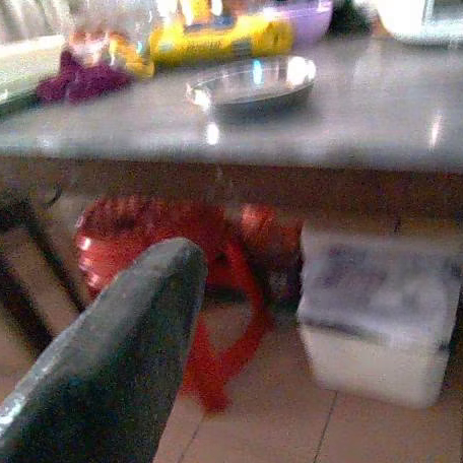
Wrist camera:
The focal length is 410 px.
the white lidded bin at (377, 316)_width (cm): 31.4
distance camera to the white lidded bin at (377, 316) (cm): 81.4
